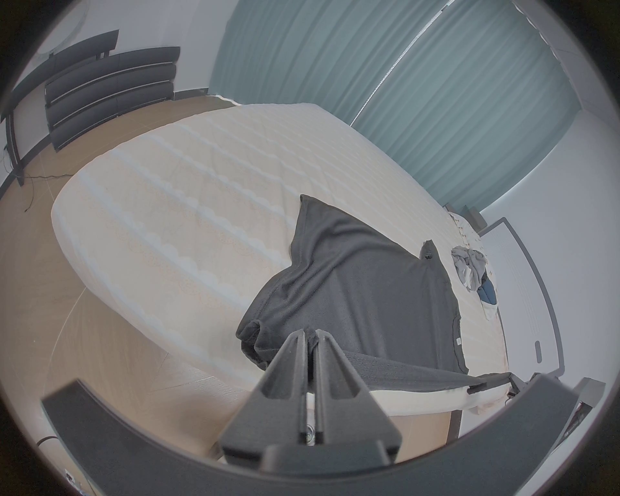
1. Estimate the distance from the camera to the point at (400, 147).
Approximately 1290 millimeters.
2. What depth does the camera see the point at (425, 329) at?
Approximately 296 millimeters.
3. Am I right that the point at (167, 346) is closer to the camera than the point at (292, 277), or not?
yes
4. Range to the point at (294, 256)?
About 244 millimeters from the camera.
